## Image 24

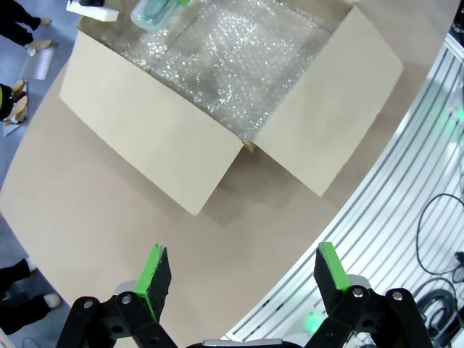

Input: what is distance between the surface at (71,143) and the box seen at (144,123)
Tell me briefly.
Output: approx 222 millimetres
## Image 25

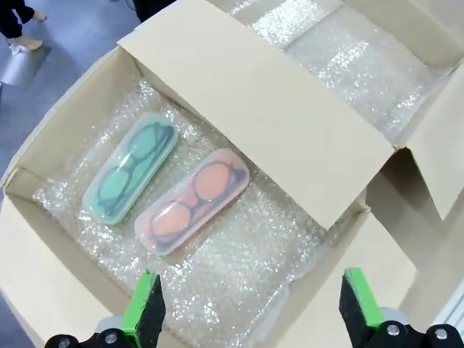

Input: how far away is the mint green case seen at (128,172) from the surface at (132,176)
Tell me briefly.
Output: Straight line: 9 millimetres.
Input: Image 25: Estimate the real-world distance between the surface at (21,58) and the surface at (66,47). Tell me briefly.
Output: roughly 354 millimetres
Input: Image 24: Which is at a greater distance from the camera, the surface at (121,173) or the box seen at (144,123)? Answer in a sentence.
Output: The surface at (121,173) is farther.
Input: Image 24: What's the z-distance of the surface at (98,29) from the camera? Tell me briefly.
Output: Maybe 382 millimetres.
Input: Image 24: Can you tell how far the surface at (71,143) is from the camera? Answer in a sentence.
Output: It's roughly 444 millimetres from the lens.
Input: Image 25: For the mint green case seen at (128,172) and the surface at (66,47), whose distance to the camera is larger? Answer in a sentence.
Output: I'd go with the surface at (66,47).
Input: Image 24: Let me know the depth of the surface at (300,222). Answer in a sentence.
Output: I'd say 394 millimetres.
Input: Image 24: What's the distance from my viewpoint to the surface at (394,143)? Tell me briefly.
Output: 513 millimetres, roughly.
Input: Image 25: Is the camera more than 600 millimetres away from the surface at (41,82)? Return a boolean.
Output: True
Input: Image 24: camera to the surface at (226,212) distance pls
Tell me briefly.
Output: Roughly 408 millimetres from the viewpoint.
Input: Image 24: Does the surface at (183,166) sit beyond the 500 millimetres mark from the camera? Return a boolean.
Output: False
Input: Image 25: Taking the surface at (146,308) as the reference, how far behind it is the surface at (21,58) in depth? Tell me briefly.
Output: By about 1528 millimetres.
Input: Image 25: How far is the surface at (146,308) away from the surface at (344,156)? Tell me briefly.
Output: approx 282 millimetres
